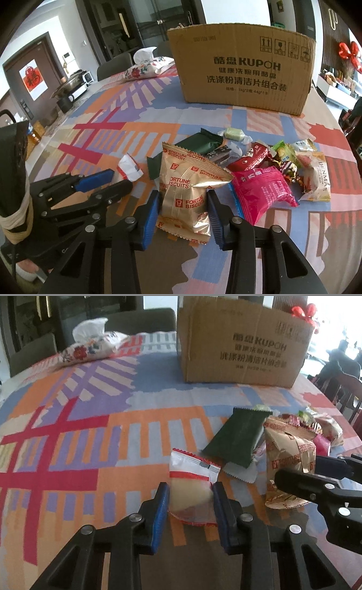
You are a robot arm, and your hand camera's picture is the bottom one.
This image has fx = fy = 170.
the dark green packet at (x=237, y=437) to the patterned cloth at (x=66, y=424) straight line: 9.0 inches
the patterned cloth at (x=66, y=424) distance to camera: 7.8 inches
depth of the floral tissue pouch at (x=93, y=346): 12.7 inches
depth margin the dark green packet at (x=237, y=437) over the pale cake at (x=191, y=491): 1.7 inches
the point at (x=134, y=418) distance from viewpoint: 7.9 inches
depth to the point at (x=139, y=535): 2.7 inches
